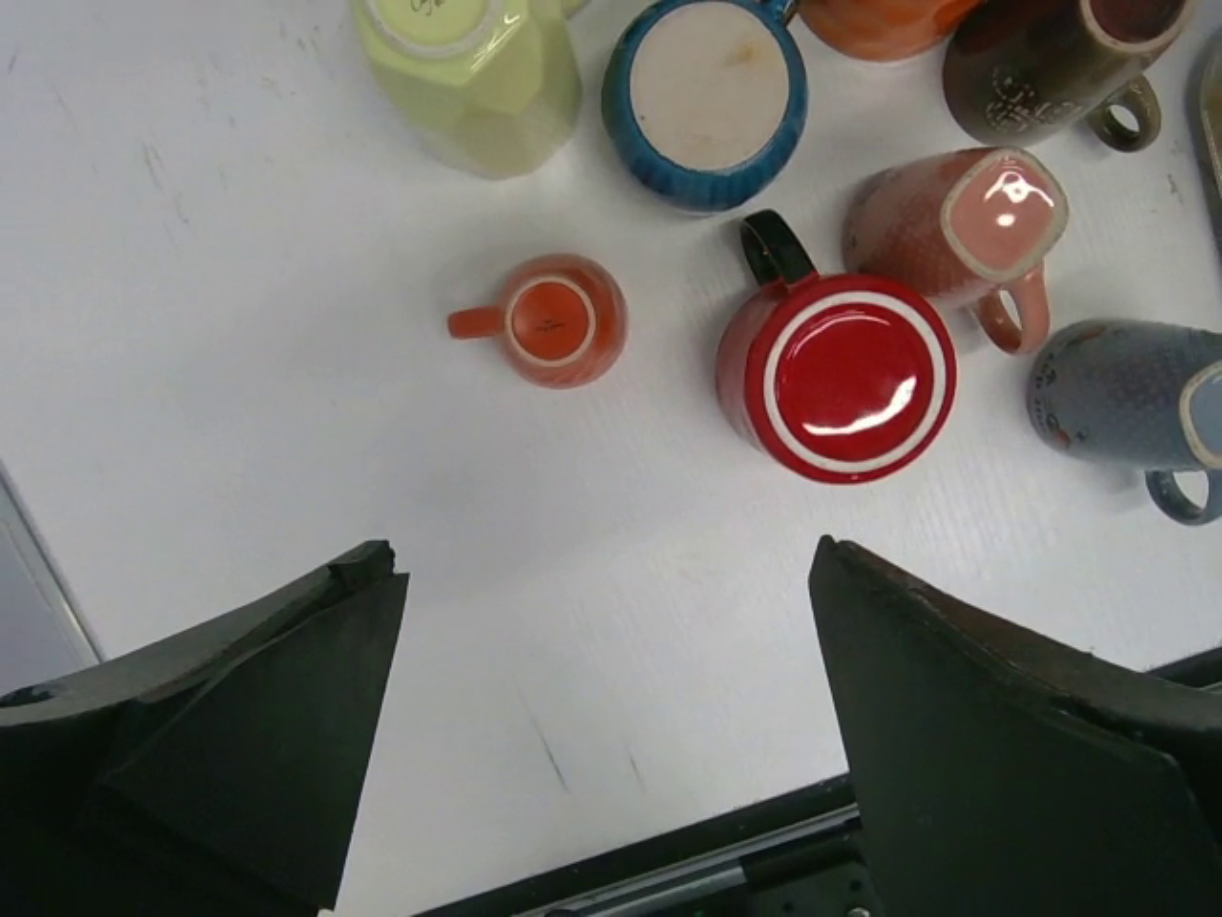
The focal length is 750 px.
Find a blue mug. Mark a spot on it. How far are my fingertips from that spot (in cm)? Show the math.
Where the fingertips would meet: pixel (607, 556), depth ~ 14.9 cm
Blue mug: pixel (707, 75), depth ~ 28.7 cm
Forward = object depth - fingertip depth = 28.7 - 14.9 = 13.8 cm
Right of the fingertips ~ 3.7 cm
Down from the fingertips ~ -16.9 cm
Total distance = sqrt(forward**2 + right**2 + down**2) = sqrt(13.8**2 + 3.7**2 + (-16.9)**2) = 22.1 cm
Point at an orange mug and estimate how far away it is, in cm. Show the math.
Position in the image: (558, 316)
Opposite edges: (503, 287), (619, 354)
Span in pixels = sqrt((619 - 503)**2 + (354 - 287)**2) = 134 px
Real span ~ 6.1 cm
Distance from the camera = focal length * real span / span in pixels = 750 * 6.1 / 134 = 34.1 cm
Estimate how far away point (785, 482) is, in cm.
37.8
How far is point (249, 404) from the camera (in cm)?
37.9
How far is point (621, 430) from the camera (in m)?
0.376
